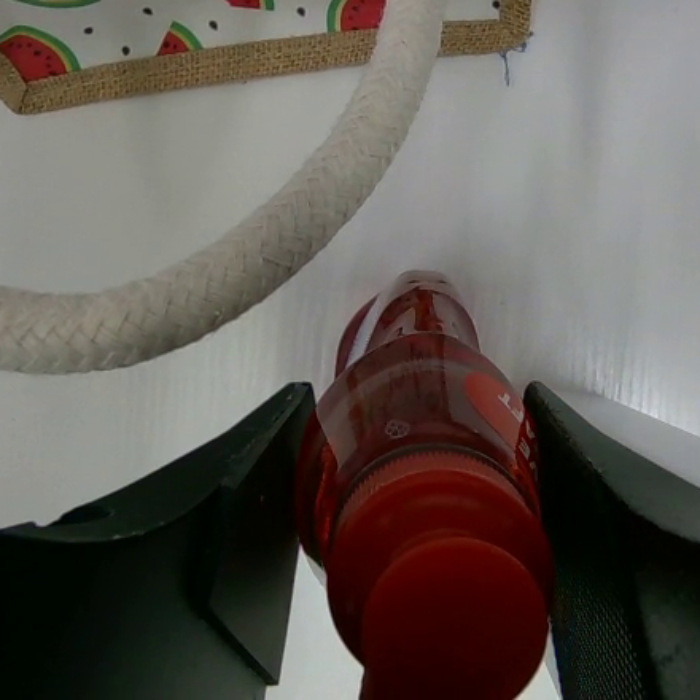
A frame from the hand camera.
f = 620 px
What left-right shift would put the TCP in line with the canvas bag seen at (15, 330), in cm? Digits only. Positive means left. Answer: +4.8
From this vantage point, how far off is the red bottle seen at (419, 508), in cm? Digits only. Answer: 8.2
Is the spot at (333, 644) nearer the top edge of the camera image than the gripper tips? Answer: no
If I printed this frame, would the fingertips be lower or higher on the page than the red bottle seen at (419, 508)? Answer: higher
